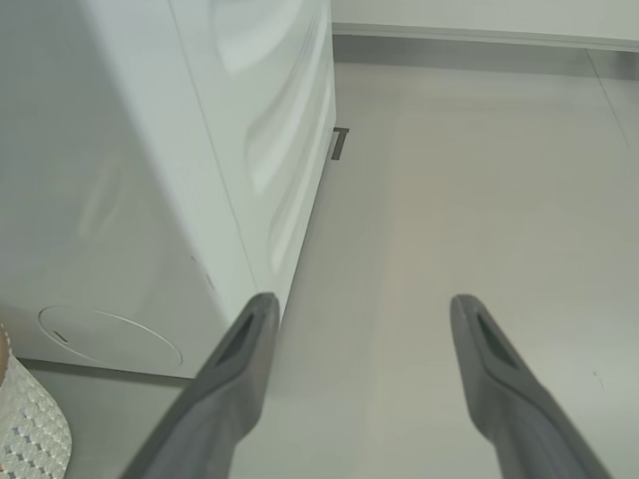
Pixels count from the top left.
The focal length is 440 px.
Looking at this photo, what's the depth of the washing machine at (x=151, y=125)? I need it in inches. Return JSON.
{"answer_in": 8.3}
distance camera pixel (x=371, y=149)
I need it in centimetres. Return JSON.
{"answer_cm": 71.1}
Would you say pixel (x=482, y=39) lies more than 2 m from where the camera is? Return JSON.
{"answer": false}
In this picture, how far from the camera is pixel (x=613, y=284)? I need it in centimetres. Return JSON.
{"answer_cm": 48.4}
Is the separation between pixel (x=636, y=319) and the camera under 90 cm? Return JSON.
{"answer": true}
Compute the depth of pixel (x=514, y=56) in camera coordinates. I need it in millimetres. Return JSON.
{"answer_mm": 933}
